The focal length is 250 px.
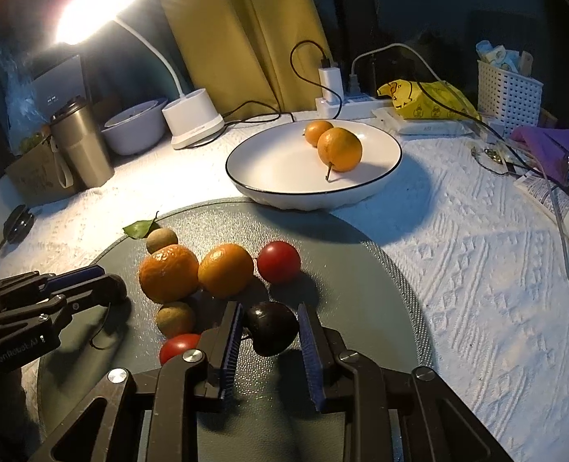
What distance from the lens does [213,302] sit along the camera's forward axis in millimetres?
162

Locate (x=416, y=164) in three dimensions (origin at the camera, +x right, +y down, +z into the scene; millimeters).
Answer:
(146, -74, 247)

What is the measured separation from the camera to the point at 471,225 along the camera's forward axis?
172 millimetres

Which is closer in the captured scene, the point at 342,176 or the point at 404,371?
the point at 404,371

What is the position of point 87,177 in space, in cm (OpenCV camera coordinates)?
(-34.1, -9.9, 33.9)

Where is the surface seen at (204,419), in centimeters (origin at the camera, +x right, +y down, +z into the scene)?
(-4.2, 10.2, 10.4)

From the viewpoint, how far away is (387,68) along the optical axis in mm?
319

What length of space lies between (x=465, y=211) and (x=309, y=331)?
18.8 centimetres

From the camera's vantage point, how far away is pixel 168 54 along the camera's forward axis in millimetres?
355

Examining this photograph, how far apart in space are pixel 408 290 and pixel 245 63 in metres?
0.420

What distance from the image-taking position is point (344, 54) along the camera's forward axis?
388 mm

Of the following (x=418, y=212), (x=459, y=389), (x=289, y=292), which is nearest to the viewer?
(x=459, y=389)

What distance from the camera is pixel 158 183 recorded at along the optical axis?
0.316 meters

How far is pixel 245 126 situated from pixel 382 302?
0.381m

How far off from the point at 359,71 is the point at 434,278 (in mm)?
365

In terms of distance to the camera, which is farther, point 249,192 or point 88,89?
point 88,89

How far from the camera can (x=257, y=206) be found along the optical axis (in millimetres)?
232

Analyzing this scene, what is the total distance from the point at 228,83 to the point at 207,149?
0.497 ft

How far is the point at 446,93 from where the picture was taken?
265mm

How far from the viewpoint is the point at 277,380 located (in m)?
0.119

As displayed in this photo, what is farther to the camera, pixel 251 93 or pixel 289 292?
pixel 251 93

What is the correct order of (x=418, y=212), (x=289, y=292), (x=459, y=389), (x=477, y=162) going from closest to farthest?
(x=459, y=389), (x=289, y=292), (x=418, y=212), (x=477, y=162)

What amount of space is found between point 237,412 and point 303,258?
111 millimetres
